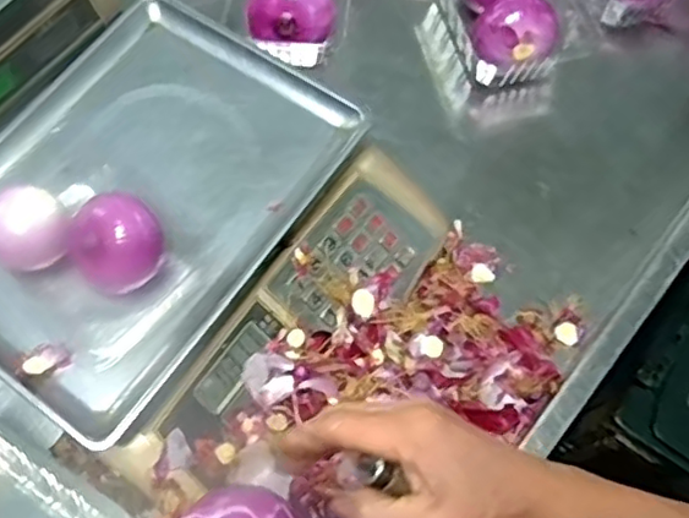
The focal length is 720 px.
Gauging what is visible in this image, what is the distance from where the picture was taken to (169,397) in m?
0.52

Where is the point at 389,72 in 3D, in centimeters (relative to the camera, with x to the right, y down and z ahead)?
(4.4, -19.0, 74.9)

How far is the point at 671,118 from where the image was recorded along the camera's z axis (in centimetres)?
75.1

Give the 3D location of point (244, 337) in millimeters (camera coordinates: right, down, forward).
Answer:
(-79, 61, 556)

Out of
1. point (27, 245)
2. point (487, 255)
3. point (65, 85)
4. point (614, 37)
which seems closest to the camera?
point (27, 245)

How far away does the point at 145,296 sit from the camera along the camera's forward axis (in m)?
0.52

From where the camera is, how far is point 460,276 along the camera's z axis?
639 millimetres

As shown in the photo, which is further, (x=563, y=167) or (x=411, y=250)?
(x=563, y=167)

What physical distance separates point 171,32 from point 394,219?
0.827 feet

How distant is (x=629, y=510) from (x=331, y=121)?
0.36 metres

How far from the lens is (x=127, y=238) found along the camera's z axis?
48.5cm

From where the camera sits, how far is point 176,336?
1.674 ft

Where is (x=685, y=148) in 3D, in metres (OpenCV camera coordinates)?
(0.325, -0.106, 0.739)

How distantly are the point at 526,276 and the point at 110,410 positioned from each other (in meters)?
0.38

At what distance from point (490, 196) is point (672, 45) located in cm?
26.7

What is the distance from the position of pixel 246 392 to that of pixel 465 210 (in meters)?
0.28

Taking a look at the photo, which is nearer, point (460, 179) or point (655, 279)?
point (655, 279)

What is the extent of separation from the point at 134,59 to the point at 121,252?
0.21 meters

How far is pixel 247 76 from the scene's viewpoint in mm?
602

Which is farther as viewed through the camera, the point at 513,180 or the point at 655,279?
the point at 513,180

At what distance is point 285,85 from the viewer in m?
0.60

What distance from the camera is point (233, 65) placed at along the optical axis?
605 mm

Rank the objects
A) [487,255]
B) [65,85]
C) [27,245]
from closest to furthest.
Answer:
[27,245], [65,85], [487,255]
